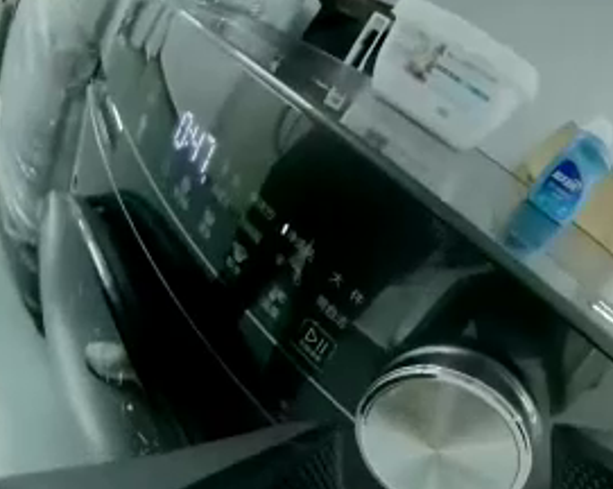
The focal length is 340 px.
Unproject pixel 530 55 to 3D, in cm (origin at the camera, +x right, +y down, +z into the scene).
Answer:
(89.2, -85.7, 115.6)

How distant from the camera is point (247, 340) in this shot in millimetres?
168

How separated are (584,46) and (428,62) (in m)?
1.384

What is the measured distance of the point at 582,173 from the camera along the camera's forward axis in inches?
9.75

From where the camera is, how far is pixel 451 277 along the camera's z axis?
10.4cm

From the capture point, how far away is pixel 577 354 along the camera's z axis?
8.0 cm

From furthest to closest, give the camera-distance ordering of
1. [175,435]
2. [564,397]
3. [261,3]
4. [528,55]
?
[528,55]
[261,3]
[175,435]
[564,397]

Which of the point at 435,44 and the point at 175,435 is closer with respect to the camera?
the point at 175,435

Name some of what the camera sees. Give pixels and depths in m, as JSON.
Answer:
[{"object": "washing machine", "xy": [204, 227], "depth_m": 0.179}]

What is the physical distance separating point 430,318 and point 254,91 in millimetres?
124

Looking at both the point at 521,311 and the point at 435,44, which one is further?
the point at 435,44

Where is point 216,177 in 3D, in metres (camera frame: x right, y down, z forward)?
(-0.044, -0.032, 0.173)

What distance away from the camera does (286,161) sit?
14.4cm

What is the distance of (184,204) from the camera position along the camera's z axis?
19.1 centimetres

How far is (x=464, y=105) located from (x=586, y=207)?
62.5 cm

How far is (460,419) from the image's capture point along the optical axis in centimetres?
9.0

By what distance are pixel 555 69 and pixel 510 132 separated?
1.143 feet

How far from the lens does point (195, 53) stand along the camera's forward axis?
0.624ft
